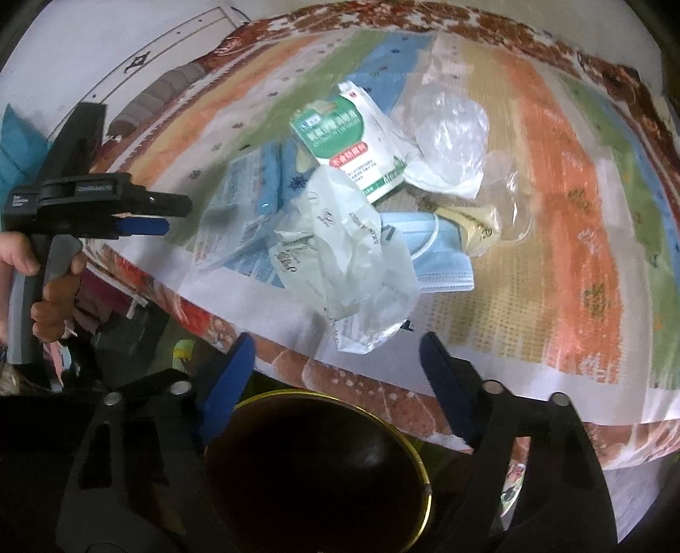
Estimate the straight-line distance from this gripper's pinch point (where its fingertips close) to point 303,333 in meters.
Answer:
0.075

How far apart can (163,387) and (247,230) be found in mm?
204

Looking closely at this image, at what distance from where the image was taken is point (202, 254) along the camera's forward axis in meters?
0.251

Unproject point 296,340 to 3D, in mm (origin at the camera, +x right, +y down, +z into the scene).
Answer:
(-32, 56, 198)

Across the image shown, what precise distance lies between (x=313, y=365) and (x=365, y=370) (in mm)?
42

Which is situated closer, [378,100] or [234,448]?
[234,448]

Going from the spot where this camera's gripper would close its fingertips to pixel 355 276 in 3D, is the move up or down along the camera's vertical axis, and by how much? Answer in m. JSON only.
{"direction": "up", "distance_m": 0.032}

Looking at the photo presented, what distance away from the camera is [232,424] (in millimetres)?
237

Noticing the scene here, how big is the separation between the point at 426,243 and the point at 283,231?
108 millimetres

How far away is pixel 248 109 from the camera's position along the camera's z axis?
0.396 metres

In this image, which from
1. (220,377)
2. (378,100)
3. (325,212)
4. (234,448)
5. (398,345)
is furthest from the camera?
(378,100)

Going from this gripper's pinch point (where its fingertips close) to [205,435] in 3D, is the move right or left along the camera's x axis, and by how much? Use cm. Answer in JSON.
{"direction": "left", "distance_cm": 4.2}

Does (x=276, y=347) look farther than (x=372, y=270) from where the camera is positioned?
Yes

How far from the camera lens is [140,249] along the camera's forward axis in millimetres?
281

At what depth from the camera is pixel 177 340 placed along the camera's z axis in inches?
32.82

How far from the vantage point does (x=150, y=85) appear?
60.5 cm

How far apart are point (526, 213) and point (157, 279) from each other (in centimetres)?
40.9

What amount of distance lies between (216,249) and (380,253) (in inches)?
6.64

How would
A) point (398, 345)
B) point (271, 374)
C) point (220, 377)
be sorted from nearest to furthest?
point (220, 377) → point (398, 345) → point (271, 374)

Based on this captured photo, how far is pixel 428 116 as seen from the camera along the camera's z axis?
0.174 metres

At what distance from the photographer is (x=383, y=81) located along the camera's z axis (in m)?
0.360

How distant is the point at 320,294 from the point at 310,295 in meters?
0.014

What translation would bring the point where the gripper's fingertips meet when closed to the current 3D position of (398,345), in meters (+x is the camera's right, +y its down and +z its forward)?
(0.043, 0.018, 0.049)

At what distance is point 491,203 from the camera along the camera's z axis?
0.554ft

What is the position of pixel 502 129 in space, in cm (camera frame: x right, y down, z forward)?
(22.3, -18.9, 26.3)

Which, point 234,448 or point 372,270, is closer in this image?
point 372,270

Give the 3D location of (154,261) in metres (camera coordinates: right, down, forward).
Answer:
(-0.225, -0.010, 0.265)
